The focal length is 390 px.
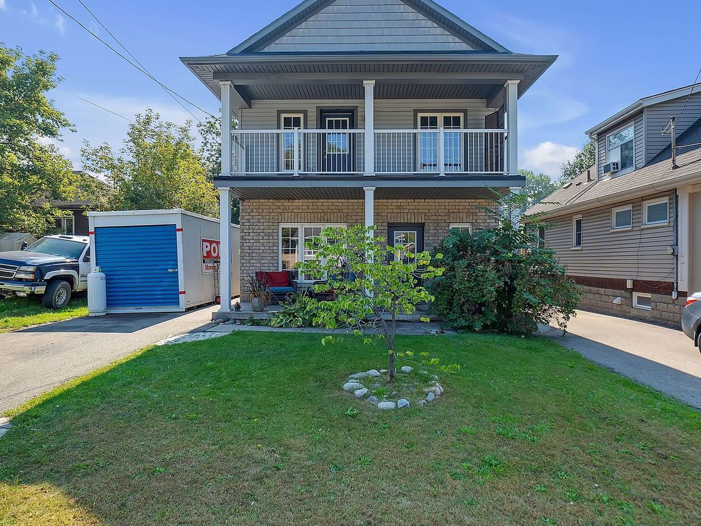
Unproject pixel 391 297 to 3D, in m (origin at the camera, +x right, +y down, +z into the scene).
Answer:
(0.46, 0.39, 4.42)

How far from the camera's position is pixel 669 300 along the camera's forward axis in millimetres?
9708

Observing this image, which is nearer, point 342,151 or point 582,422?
point 582,422

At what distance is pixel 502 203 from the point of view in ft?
26.9

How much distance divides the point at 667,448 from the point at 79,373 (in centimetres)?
682

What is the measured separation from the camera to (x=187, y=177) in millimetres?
19118

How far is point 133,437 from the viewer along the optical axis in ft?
11.4

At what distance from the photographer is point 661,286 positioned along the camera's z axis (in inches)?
393

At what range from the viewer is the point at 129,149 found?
62.9 feet

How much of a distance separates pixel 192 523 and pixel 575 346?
7.30m

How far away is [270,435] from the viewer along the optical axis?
11.4 ft

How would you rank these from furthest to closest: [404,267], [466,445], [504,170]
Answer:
[504,170] → [404,267] → [466,445]

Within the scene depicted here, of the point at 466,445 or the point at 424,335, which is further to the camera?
the point at 424,335

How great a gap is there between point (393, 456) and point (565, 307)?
6075 millimetres

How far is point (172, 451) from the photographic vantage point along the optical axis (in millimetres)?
3209

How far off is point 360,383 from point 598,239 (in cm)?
1156

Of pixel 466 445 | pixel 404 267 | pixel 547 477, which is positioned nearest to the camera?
pixel 547 477

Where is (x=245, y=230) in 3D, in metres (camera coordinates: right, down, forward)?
(-3.06, -0.93, 11.65)

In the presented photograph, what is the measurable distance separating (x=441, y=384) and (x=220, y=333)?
492 centimetres

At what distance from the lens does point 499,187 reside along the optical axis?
9489 mm

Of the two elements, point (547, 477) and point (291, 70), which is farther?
point (291, 70)

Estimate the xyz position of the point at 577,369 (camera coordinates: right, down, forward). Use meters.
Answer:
(3.33, 1.56, 5.63)

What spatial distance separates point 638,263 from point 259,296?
34.2 ft
